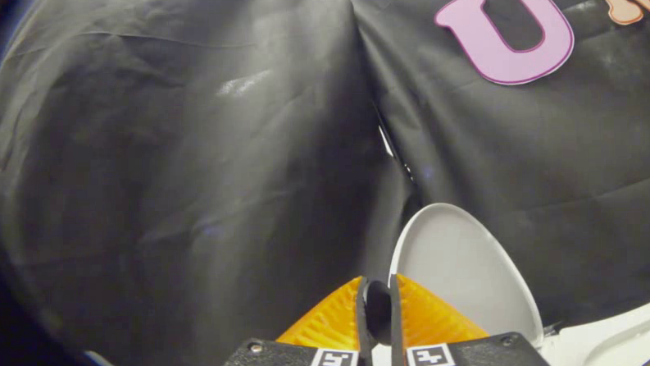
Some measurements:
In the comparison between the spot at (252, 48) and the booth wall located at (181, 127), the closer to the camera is the booth wall located at (181, 127).
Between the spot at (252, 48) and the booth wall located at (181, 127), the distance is 24.6 cm.
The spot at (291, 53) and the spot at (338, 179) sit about 32.3 cm from each other.
